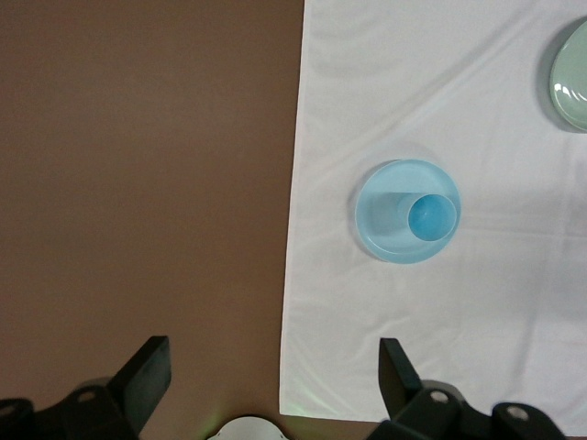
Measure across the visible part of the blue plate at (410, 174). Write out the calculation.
Actual size ≈ 18.4 cm
Edge pixels: (408, 159), (408, 263)
Size in the image = 263 - 159 = 104 px
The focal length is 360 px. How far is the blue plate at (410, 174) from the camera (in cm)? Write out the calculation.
Distance = focal length · actual size / size in the image = 360 · 18.4 / 104 = 63.7 cm
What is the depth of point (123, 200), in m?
0.612
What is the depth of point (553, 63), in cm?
57.4
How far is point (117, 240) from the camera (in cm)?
62.6
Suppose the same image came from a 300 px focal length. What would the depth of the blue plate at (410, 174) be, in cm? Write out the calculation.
Distance = focal length · actual size / size in the image = 300 · 18.4 / 104 = 53.1 cm
